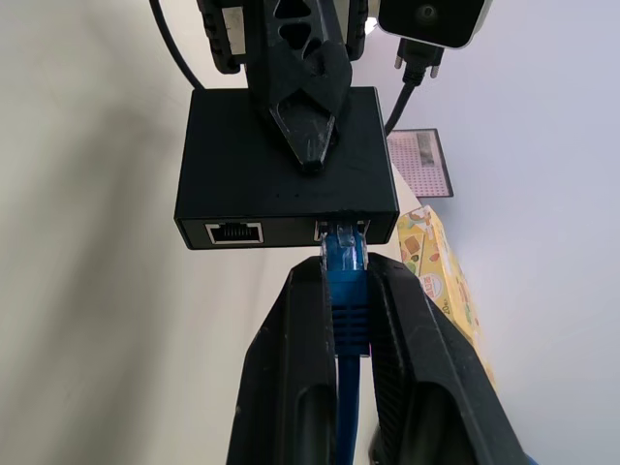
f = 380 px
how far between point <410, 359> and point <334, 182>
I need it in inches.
2.2 inches
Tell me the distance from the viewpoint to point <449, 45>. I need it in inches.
6.1 inches
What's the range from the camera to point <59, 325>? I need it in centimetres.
16.8 centimetres
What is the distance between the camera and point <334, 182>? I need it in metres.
0.103 metres
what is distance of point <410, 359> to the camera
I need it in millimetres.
61 millimetres
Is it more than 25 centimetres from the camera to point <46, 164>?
No
